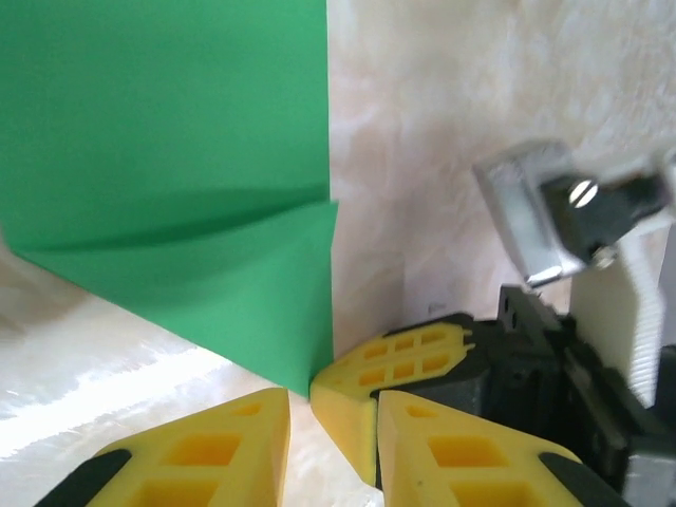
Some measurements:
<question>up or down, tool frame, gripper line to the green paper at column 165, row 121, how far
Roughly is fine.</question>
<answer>up: 2 inches</answer>
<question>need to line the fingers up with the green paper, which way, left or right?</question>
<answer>left</answer>
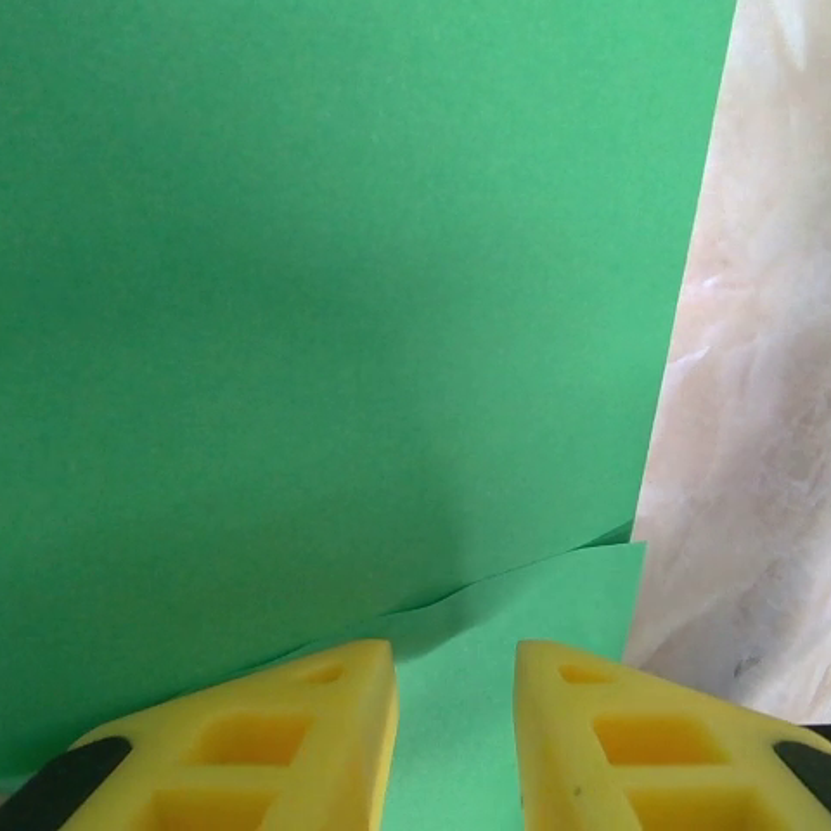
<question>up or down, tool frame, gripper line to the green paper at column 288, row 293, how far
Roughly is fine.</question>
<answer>up: 2 inches</answer>
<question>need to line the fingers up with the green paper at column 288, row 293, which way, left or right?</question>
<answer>left</answer>
